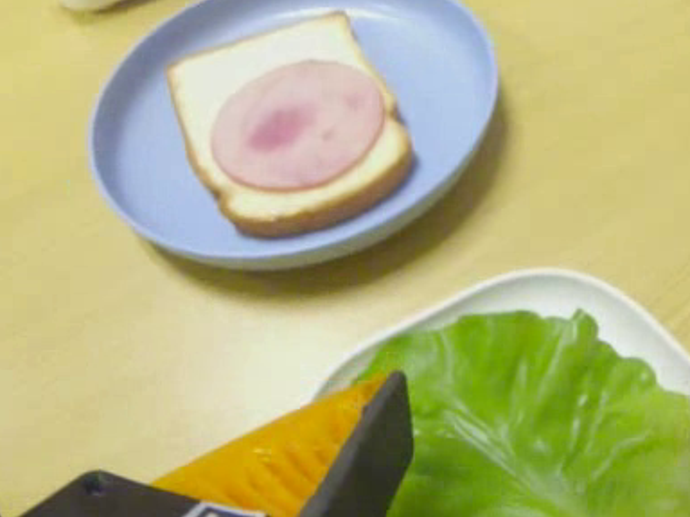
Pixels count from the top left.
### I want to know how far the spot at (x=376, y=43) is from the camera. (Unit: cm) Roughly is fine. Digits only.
31

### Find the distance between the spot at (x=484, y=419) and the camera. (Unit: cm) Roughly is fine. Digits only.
16

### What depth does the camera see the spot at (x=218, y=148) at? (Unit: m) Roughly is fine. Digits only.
0.26

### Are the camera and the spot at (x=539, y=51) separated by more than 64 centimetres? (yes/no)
No

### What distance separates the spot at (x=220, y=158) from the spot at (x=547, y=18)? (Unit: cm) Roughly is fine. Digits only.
23

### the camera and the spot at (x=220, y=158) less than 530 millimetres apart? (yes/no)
Yes

